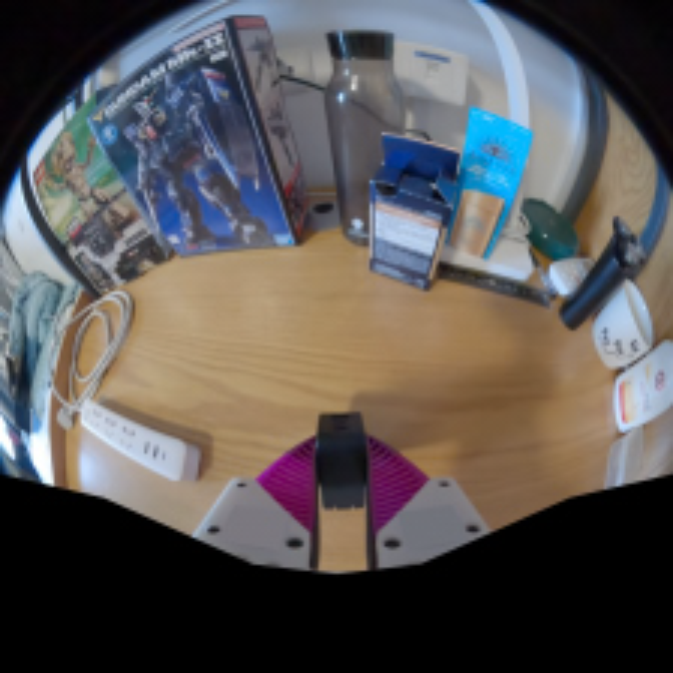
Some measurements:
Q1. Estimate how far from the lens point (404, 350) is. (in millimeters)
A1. Somewhere near 240 mm.

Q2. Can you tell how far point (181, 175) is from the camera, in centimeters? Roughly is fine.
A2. The camera is 19 cm from point (181, 175).

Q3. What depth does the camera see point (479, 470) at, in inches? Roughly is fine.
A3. About 7 in.

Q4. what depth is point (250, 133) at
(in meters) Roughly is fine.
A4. Estimated at 0.16 m.

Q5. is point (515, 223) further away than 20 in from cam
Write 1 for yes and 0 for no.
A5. 0

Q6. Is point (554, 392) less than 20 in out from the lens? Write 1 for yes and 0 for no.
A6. 1

